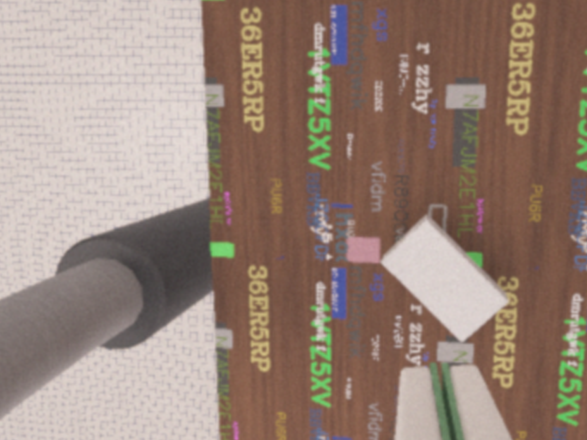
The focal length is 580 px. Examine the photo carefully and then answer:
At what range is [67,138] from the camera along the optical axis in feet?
4.624

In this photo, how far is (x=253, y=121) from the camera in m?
0.421

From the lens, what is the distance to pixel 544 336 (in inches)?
15.46

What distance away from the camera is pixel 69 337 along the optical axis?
35.7 cm

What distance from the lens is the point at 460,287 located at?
0.381 m

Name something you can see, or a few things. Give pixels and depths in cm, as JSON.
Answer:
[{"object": "box", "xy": [444, 279], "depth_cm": 38.3}]

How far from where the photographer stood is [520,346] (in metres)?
0.398

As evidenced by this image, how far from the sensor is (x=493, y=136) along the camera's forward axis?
0.380m

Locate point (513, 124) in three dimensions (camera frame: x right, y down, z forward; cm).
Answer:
(14.8, -6.4, 37.5)

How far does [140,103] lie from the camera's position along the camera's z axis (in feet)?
4.428

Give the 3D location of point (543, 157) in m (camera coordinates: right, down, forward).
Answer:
(0.168, -0.043, 0.373)
